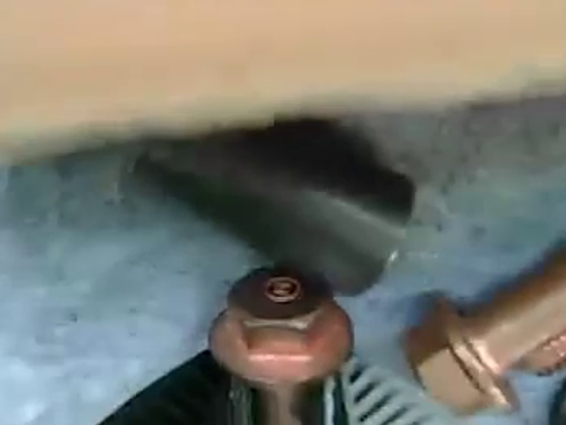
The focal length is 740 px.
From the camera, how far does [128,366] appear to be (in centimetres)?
11.1

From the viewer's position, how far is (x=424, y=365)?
0.350ft

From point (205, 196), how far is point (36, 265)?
27mm

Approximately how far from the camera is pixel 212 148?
3.71 inches

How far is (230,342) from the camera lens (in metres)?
0.101

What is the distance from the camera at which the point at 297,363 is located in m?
0.100

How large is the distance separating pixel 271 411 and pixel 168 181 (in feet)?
0.123

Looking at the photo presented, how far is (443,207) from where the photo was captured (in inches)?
3.81

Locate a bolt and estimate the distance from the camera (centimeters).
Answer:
(281, 330), 9.9 centimeters

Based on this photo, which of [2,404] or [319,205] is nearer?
[319,205]

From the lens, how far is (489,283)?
0.102 meters

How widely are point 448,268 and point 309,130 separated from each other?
0.090ft

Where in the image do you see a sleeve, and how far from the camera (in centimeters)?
(286, 202), 9.6 centimeters

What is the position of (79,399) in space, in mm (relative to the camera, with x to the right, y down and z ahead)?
(-32, 29, 115)

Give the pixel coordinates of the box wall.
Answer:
(269, 15)

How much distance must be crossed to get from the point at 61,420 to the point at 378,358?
51 mm

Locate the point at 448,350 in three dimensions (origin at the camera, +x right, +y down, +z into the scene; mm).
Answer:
(24, 20, 104)

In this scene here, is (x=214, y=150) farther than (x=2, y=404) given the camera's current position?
No

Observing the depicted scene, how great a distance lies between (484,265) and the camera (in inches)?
3.97
